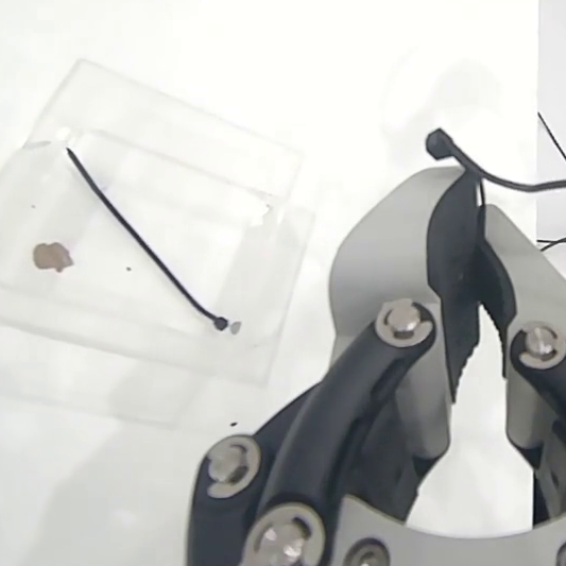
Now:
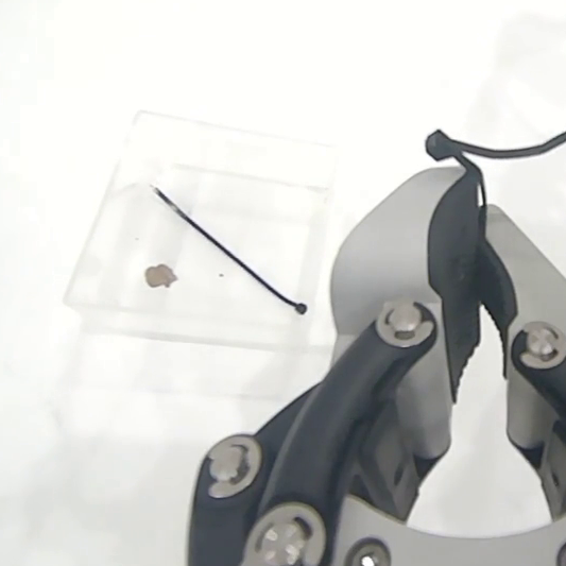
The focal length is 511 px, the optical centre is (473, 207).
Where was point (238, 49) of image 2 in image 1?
[199, 25]
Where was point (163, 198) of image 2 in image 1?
[76, 165]
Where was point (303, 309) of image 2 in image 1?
[223, 324]
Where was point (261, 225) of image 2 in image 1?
[190, 220]
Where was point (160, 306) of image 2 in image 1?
[48, 291]
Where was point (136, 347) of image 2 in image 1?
[5, 338]
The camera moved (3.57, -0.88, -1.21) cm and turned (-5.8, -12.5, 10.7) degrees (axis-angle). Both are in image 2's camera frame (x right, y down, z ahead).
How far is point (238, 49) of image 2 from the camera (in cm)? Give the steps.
Same point in image 1: (199, 25)
Lens distortion: too large to triangulate
Estimated depth ≈ 30.9 cm
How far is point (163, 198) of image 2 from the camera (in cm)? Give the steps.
Same point in image 1: (76, 165)
Lens distortion: too large to triangulate
Estimated depth ≈ 25.6 cm
